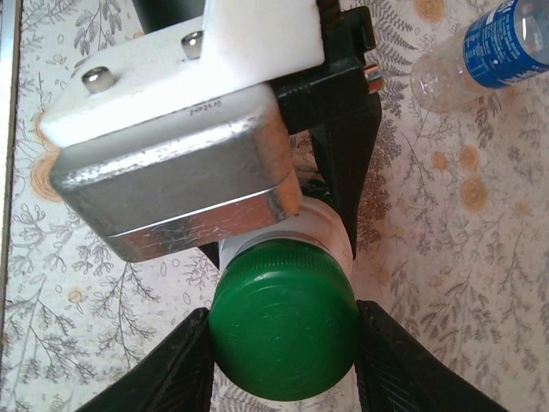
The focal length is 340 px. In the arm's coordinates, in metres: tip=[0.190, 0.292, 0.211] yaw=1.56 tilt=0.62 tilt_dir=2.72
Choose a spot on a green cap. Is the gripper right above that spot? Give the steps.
Green cap: at (283, 339)
Going straight down, the gripper lands at: (282, 321)
Gap right in the picture ≈ -0.004 m
Gap up in the picture ≈ -0.001 m
Picture right, in the arm's axes = (cos(yaw), sin(yaw)) = (cos(1.56), sin(1.56)) = (0.011, 1.000)
Picture up, in the arm's axes = (-sin(yaw), cos(yaw)) = (-1.000, 0.011)
Move = gap right × picture right + gap up × picture up = -0.004 × (0.011, 1.000) + (-0.001) × (-1.000, 0.011) = (0.001, -0.004) m
Target = tip + move = (0.190, 0.292) + (0.001, -0.004) = (0.191, 0.288) m
Distance to move = √(0.001² + (-0.004)²) = 0.004 m
Lined up (within 0.02 m)? 0.004 < 0.02, so yes
